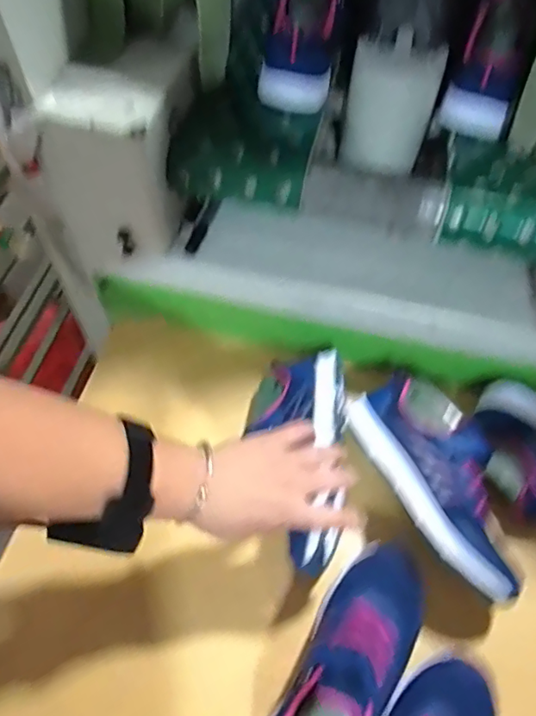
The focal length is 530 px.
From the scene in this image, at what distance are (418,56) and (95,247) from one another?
0.43 meters

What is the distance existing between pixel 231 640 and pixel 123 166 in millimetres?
488

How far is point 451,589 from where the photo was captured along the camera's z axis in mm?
561

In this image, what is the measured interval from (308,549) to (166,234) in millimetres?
394

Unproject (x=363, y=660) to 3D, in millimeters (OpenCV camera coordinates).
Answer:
(79, 248, 447)

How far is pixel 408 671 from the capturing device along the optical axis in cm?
49.9

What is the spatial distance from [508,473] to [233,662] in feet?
1.10

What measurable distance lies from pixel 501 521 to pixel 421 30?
55.4 centimetres

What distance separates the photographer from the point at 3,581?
536 mm

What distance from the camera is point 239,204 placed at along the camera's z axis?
1.860 feet

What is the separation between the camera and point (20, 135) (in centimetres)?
47.3

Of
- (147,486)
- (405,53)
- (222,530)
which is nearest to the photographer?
(147,486)

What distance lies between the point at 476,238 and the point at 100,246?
16.84 inches

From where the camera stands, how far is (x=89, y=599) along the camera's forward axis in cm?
53.9

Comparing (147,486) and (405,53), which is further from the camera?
(405,53)

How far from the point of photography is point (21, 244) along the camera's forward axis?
1.01 metres

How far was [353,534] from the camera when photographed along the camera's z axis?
1.980 feet

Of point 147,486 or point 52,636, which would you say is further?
point 52,636

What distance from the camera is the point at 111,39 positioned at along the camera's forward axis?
1.799 ft

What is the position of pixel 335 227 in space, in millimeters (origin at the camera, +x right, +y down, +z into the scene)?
(74, -142, 568)

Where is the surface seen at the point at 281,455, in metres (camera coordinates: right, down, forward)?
(0.012, 0.083, 0.460)

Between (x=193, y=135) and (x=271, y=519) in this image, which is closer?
(x=271, y=519)

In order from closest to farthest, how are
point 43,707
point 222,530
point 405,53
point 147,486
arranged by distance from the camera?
point 147,486, point 222,530, point 43,707, point 405,53
